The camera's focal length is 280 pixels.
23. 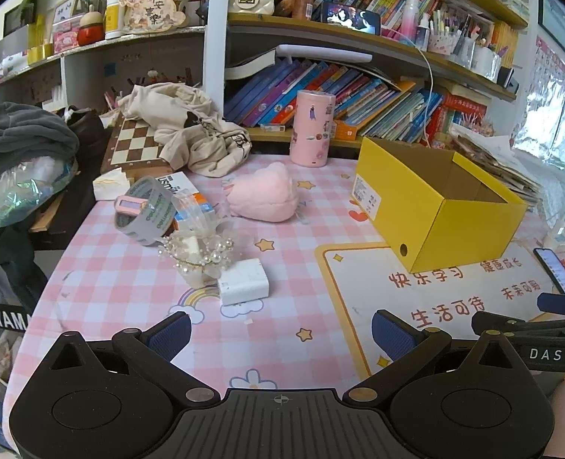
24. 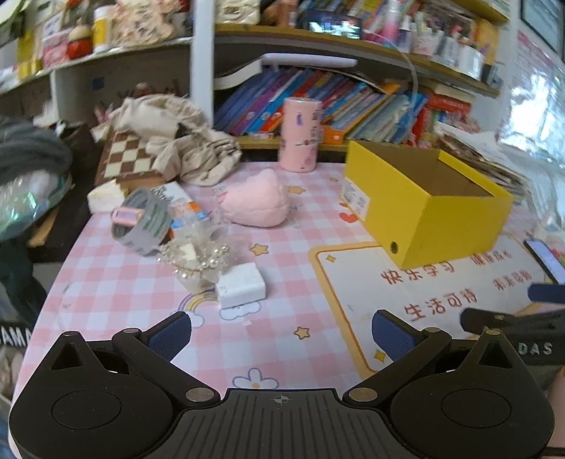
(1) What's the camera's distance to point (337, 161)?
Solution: 75.4 cm.
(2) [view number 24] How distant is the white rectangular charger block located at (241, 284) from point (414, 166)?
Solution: Straight line: 44.9 cm.
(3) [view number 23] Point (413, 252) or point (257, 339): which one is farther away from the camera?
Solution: Point (413, 252), by depth.
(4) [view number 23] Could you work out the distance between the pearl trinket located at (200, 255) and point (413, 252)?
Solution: It comes to 26.8 cm.
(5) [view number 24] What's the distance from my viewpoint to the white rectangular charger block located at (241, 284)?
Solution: Somewhere near 29.1 cm.
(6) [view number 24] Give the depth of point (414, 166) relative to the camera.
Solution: 53.5 cm.
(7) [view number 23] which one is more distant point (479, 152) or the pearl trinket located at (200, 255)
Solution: Point (479, 152) is the farther one.
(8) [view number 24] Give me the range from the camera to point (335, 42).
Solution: About 56.9 cm from the camera.
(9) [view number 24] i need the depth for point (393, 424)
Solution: Around 4.5 cm.
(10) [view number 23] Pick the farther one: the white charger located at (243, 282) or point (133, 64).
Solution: Point (133, 64) lies farther out.
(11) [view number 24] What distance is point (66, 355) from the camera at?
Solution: It's about 6.5 cm away.
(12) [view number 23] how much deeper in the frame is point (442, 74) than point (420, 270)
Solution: Roughly 32.5 cm farther from the camera.
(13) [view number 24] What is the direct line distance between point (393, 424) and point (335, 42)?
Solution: They're about 73.6 cm apart.
